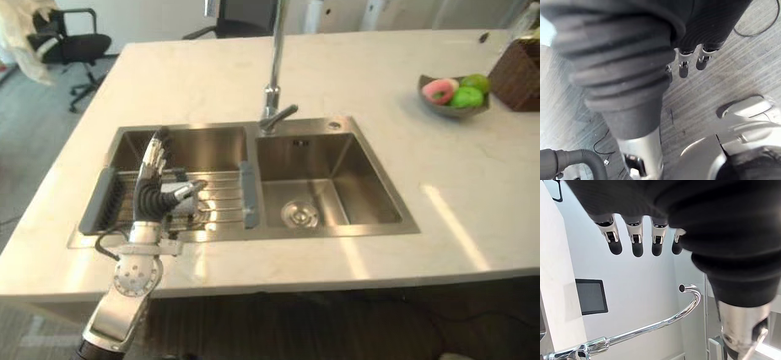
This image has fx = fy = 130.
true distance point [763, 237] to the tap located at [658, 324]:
38cm
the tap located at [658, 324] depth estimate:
38cm
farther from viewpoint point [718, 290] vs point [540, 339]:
point [540, 339]
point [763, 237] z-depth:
4cm
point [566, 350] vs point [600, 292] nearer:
point [566, 350]
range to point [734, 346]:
8cm
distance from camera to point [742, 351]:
8cm
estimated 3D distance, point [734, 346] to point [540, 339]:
33cm
